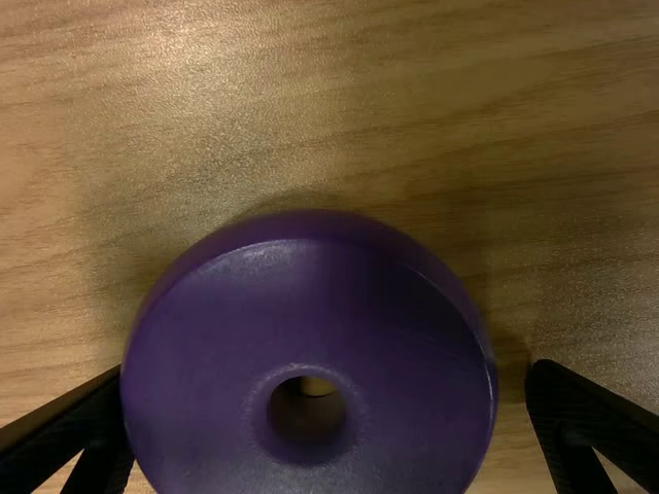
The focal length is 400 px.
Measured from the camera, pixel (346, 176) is 8.4 centimetres away.
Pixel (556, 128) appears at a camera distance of 8.2 centimetres.
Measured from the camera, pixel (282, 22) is 7.7 centimetres away.
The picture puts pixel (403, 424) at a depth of 7.7 centimetres.
